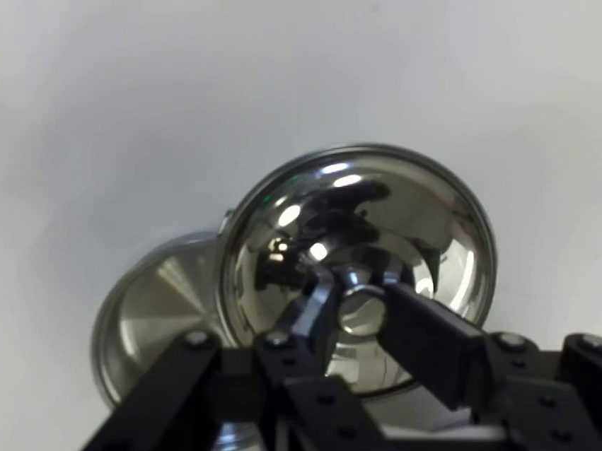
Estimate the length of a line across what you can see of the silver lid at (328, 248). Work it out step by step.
Actual size ≈ 9.6 cm
Endpoints: (235, 209), (486, 314)
Size in pixels = √((486 − 235)² + (314 − 209)²) = 272 px
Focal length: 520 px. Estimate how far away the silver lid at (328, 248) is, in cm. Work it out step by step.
Distance from the camera = focal length × actual size ÷ size in pixels = 520 × 9.6 ÷ 272 = 18.4 cm
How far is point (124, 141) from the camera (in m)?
0.233
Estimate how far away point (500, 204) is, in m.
0.265
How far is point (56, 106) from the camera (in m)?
0.226
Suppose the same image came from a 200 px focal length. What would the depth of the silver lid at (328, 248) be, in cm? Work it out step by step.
Distance from the camera = focal length × actual size ÷ size in pixels = 200 × 9.6 ÷ 272 = 7.1 cm
